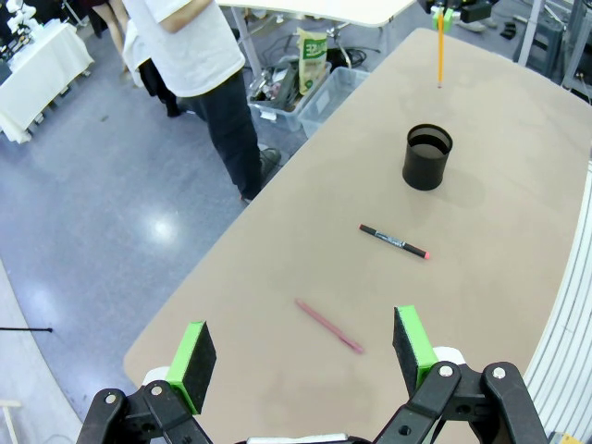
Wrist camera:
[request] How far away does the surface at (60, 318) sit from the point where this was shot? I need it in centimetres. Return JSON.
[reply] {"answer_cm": 167.7}
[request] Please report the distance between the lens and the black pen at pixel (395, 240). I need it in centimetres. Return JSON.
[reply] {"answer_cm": 56.9}
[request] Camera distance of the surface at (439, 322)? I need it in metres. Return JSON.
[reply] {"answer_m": 0.498}
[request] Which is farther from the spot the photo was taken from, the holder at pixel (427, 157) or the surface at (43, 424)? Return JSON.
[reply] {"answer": "surface at (43, 424)"}
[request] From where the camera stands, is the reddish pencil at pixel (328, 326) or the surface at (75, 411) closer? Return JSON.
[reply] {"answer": "reddish pencil at pixel (328, 326)"}
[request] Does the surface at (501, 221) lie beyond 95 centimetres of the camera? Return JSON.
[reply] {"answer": false}
